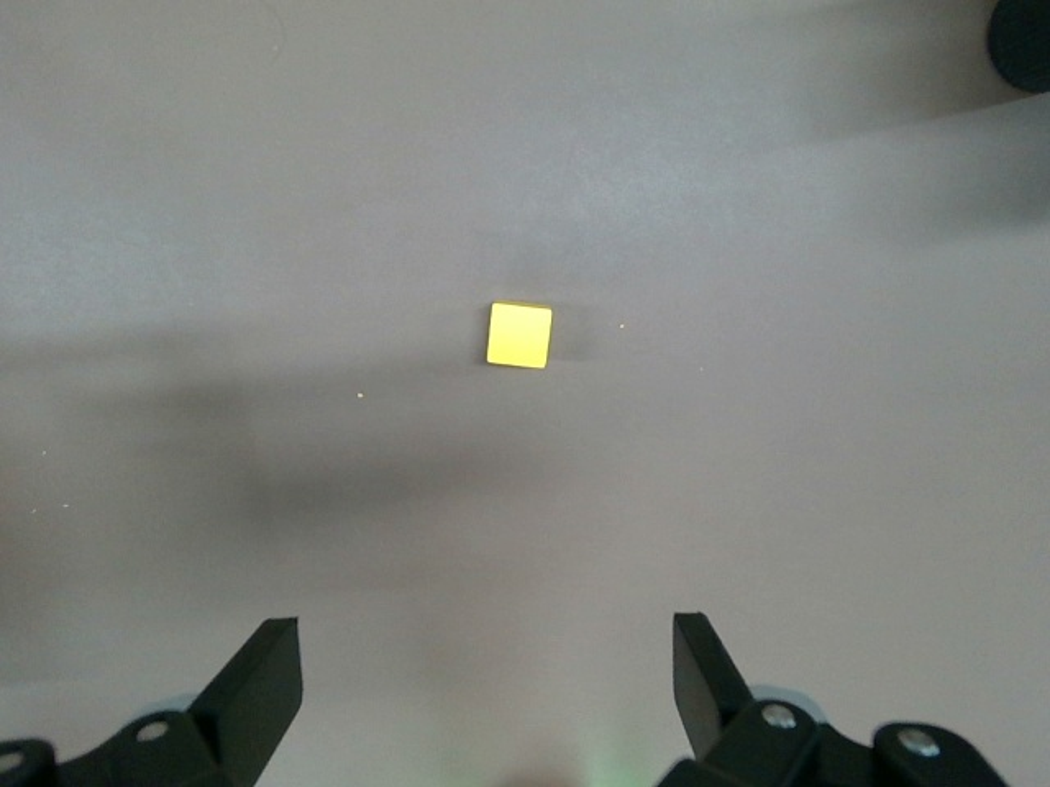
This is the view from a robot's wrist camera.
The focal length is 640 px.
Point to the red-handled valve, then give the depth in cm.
I don't see the red-handled valve anywhere in the frame.

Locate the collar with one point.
I'd need a view that shows the collar, and this one doesn't.

